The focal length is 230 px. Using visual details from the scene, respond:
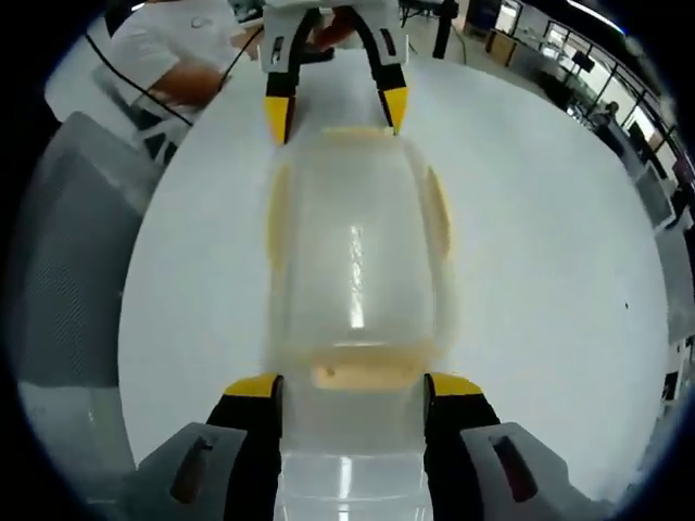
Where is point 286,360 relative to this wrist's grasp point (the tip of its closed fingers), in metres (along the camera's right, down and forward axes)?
(-0.051, 0.001, 0.000)

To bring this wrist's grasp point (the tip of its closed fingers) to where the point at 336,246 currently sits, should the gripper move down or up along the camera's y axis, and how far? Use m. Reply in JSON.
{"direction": "up", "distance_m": 0.069}

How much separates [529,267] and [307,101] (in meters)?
0.284

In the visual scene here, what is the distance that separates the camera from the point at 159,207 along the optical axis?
0.540 feet

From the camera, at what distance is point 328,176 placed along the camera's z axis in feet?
0.563

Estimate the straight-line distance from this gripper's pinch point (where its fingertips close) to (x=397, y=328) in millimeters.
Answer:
26

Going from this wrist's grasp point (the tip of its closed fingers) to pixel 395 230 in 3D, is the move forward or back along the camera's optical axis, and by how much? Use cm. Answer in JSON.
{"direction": "forward", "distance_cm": 2.9}

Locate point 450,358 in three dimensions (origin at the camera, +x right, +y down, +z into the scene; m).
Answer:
(0.063, 0.058, 0.129)

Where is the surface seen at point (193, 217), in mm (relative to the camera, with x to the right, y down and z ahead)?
(-135, -43, 160)

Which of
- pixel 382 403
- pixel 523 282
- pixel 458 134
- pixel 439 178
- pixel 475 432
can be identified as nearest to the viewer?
pixel 475 432

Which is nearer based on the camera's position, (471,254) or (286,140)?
(471,254)

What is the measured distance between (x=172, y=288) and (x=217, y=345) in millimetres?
64

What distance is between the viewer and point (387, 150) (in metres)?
0.183

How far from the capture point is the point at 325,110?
20.5 cm

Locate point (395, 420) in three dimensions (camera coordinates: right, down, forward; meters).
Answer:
(0.027, 0.094, 0.117)

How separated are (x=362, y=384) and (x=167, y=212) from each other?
0.222 m

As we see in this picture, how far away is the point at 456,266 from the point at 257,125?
23.7 cm

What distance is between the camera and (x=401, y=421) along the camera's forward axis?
11.7cm

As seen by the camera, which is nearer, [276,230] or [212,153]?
[276,230]

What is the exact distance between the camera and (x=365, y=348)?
5.15 inches

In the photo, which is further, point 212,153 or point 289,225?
point 212,153

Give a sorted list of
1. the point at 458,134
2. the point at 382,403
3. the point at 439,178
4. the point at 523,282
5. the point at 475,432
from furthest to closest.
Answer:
1. the point at 458,134
2. the point at 439,178
3. the point at 523,282
4. the point at 382,403
5. the point at 475,432

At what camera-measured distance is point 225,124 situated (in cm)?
20.3

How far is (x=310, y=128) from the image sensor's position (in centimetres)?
19.3

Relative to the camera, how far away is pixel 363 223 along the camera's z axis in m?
0.158

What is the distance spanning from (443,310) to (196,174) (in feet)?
0.817

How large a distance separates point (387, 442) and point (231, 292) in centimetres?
14.1
